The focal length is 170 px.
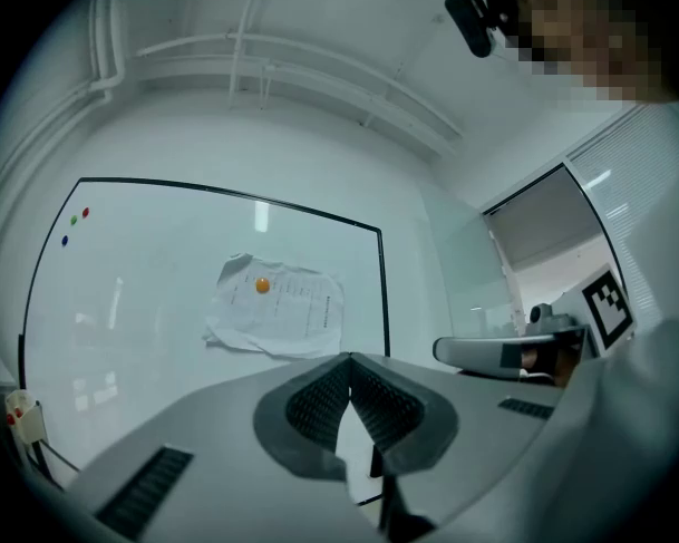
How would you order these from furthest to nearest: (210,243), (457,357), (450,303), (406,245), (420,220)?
(420,220) → (406,245) → (450,303) → (210,243) → (457,357)

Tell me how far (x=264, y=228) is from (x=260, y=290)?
0.537 ft

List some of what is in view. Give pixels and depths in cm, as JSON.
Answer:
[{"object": "sheet", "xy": [278, 308], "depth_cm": 36.0}]

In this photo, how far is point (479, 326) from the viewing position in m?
0.720

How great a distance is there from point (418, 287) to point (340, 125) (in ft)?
5.399

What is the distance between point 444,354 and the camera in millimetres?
121

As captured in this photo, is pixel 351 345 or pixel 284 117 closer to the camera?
pixel 351 345

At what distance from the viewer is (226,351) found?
0.952 ft

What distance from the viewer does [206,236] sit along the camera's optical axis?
342 mm

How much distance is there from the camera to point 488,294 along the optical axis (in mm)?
845

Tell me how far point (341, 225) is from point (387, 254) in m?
0.525

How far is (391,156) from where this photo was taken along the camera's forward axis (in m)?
1.467

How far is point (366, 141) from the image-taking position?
1393 millimetres

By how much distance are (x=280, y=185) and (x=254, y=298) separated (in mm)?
741

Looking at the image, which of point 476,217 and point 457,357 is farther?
point 476,217

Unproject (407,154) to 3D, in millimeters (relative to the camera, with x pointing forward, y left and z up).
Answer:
(1671, -801, 1399)

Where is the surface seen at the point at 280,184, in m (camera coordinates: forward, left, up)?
(0.846, 0.330, 0.481)

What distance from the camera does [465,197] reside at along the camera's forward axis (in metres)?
1.360
